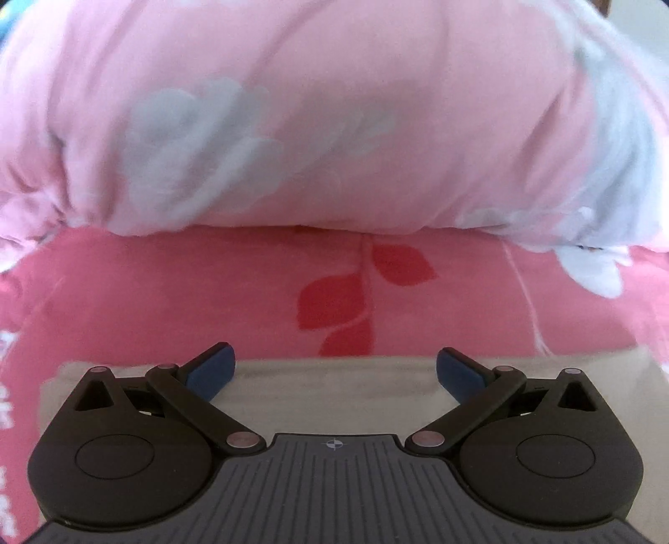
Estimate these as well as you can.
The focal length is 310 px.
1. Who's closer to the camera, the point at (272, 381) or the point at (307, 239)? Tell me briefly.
The point at (272, 381) is nearer the lens.
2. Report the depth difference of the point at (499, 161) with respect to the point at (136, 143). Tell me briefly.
Approximately 3.5 cm.
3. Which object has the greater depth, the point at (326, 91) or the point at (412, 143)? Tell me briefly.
Probably the point at (412, 143).
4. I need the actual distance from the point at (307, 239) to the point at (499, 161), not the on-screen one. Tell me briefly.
Approximately 15.3 cm.
